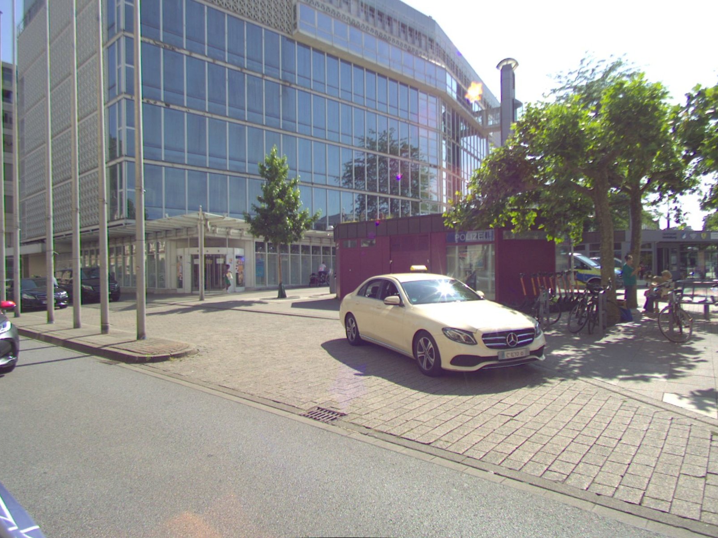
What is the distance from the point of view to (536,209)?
1391cm

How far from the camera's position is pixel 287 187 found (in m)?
21.8

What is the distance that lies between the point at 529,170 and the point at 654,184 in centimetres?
696

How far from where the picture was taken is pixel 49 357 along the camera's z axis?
853 cm

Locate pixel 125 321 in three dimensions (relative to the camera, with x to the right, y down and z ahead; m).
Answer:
(-7.83, 1.71, 14.82)

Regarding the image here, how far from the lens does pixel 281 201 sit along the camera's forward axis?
21398mm

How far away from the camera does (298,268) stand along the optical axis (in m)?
34.1

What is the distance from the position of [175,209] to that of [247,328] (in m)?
23.5

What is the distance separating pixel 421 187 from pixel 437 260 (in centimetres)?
3848

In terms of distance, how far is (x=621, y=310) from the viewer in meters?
10.0

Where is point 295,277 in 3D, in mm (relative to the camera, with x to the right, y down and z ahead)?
(-4860, 666, 34260)

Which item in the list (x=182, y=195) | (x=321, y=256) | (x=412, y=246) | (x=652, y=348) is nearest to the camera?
(x=652, y=348)

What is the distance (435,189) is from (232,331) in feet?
146

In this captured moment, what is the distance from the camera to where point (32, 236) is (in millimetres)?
43060

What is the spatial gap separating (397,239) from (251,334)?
823 cm

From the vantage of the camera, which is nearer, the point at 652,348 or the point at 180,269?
the point at 652,348

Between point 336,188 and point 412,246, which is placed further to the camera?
point 336,188

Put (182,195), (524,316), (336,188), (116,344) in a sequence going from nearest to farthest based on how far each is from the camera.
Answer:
(524,316), (116,344), (182,195), (336,188)

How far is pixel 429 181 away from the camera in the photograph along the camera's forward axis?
54271 mm

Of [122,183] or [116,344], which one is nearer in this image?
[116,344]

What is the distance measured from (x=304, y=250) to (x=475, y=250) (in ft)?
72.5

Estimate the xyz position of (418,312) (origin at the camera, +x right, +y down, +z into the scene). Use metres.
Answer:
(0.91, 0.66, 6.94)

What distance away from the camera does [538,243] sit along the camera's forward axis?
1550cm
